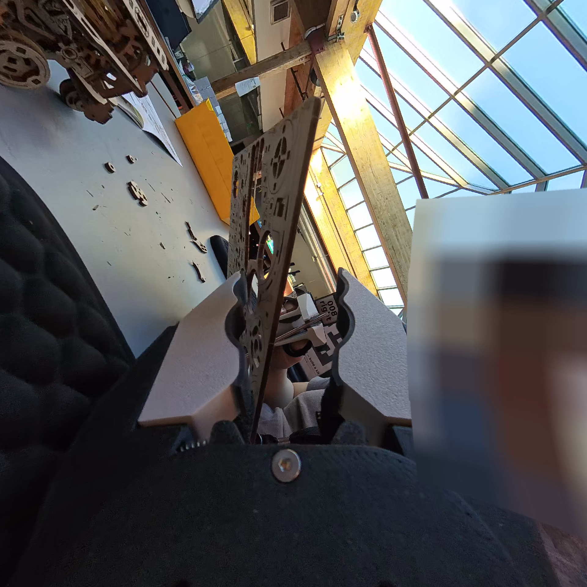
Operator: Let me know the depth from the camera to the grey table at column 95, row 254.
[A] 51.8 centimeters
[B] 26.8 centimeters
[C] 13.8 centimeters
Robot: C
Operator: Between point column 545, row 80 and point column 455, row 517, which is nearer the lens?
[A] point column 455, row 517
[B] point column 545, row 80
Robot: A
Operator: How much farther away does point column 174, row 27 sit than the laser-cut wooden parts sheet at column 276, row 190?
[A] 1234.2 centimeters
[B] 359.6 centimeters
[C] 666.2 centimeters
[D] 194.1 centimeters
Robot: D
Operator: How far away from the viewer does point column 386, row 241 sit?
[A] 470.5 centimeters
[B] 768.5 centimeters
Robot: A
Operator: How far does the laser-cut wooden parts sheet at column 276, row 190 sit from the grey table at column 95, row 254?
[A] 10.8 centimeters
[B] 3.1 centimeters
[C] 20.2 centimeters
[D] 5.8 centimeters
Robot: A
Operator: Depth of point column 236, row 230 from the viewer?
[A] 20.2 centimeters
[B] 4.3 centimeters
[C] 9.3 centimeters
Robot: A
